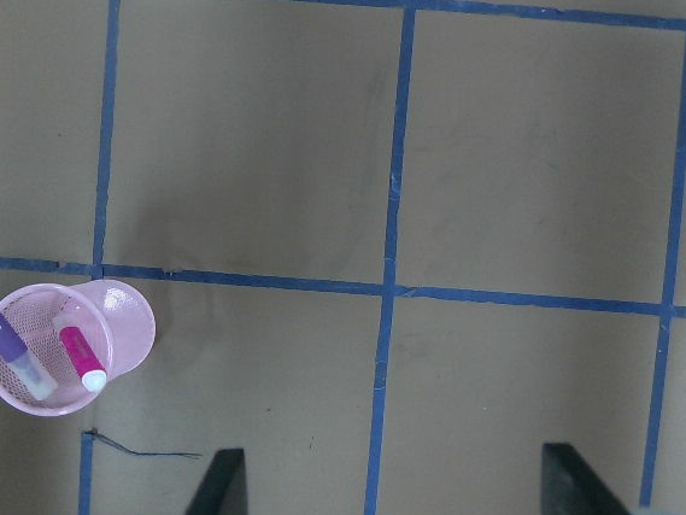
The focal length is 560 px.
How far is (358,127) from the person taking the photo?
47.0 centimetres

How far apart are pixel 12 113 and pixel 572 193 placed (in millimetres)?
474

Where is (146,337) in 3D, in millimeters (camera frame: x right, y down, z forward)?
(-159, 64, 455)

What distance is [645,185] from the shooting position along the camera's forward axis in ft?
1.544

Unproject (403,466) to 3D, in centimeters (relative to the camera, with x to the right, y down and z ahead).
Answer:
(5.2, 18.0, 48.2)

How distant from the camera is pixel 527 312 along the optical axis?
18.72 inches

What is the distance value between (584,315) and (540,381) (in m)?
0.068

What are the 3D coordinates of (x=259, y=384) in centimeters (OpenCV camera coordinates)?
(-7.1, 10.8, 48.0)

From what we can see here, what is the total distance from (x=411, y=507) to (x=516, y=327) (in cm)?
18.0

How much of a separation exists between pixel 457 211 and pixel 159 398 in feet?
0.983

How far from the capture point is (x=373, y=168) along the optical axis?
472 mm

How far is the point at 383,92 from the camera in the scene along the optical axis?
1.538 ft

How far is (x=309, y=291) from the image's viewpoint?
476mm

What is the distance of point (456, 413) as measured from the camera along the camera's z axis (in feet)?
1.573

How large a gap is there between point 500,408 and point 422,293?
120mm

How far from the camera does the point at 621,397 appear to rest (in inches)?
18.82

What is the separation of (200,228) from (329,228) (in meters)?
0.109

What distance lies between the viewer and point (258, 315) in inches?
18.79
